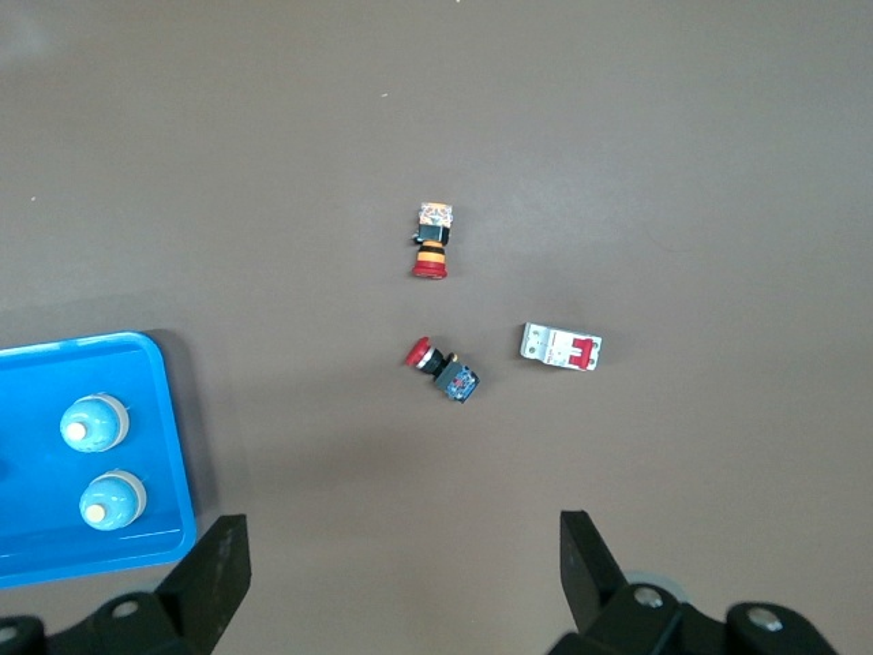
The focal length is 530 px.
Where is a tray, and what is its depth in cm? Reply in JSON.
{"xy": [47, 542], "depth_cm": 60.5}
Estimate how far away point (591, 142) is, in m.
0.576
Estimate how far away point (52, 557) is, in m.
0.592
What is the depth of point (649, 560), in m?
0.618
